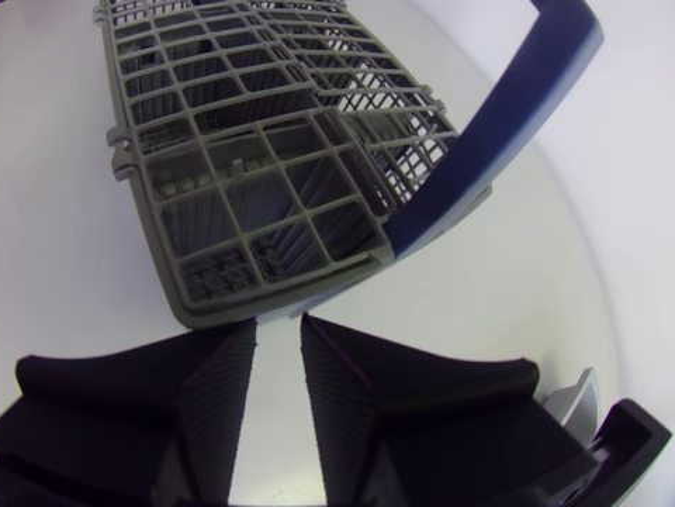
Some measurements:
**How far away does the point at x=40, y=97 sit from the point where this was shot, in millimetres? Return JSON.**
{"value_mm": 170}

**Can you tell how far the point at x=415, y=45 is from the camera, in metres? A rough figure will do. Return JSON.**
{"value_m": 0.45}

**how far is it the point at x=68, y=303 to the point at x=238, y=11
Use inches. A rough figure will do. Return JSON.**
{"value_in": 8}

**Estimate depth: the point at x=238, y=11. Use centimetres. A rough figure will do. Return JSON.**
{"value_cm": 12}

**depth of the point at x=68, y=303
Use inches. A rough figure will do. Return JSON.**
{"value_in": 6}

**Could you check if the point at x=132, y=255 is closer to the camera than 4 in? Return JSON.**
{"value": false}

